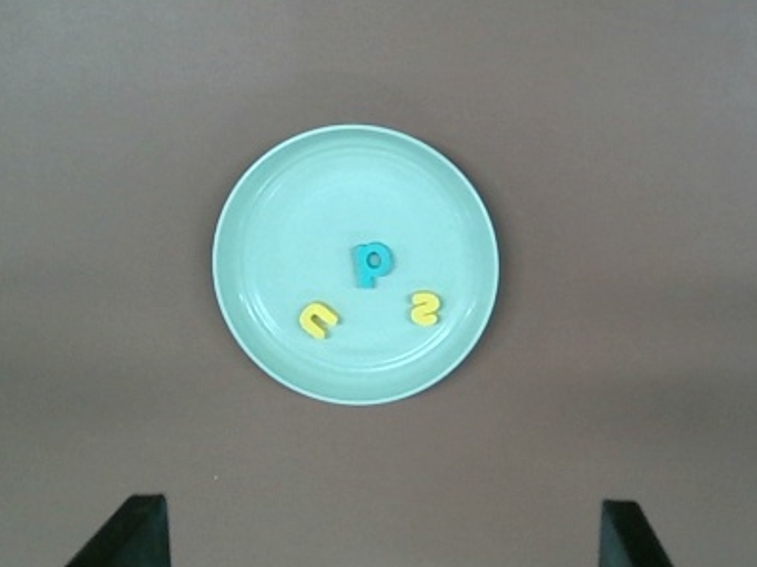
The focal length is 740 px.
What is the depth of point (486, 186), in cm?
52.3
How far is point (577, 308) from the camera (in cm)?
53.7
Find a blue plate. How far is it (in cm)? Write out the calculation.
Pixel: (355, 245)
Opposite edges: (213, 264), (498, 264)
Size in the image = 498 − 213 = 285 px
Real size ≈ 19.8 cm
Depth = focal length × real size ÷ size in the image = 740 × 19.8 ÷ 285 = 51.4 cm
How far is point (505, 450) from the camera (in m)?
0.557
